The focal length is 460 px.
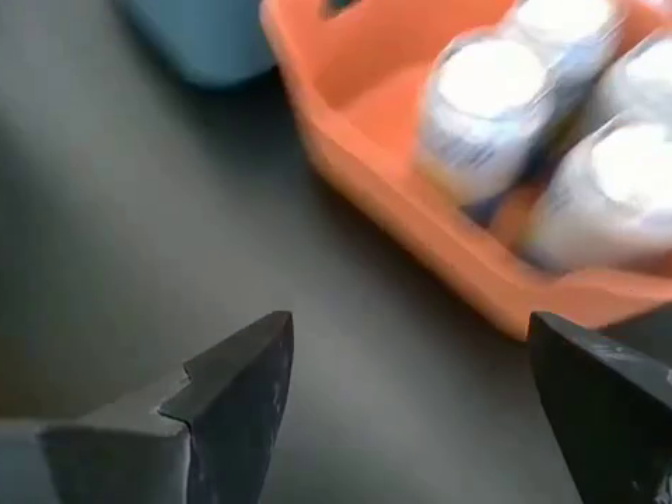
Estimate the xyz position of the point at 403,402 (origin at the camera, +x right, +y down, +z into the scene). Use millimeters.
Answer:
(40, 89, 266)

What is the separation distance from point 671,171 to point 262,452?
0.657 ft

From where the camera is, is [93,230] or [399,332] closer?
[399,332]

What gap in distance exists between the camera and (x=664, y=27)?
0.834 ft

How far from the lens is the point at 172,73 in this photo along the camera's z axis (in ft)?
1.34

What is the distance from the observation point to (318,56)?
0.32m

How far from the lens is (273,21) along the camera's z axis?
0.26m

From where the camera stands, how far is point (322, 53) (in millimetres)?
320

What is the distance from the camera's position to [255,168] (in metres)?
0.35

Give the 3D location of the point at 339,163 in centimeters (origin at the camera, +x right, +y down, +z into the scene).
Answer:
(0.3, -5.7, 29.5)

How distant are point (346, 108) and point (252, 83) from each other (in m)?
0.09

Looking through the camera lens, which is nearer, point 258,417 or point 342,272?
point 258,417

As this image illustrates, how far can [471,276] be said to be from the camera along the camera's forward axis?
0.873ft

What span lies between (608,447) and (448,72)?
7.62 inches

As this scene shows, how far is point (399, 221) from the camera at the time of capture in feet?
0.95

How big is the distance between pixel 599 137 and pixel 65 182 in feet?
1.16

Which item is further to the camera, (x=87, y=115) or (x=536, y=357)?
(x=87, y=115)

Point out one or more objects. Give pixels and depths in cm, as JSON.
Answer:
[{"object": "orange bin", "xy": [375, 184], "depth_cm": 27.3}]
